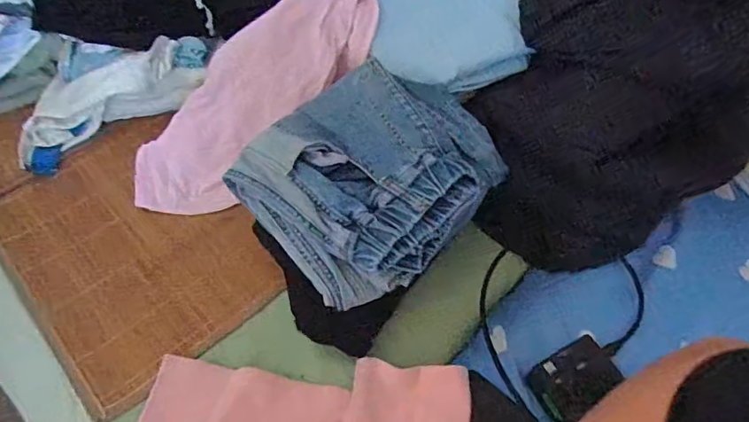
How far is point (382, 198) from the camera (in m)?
0.51
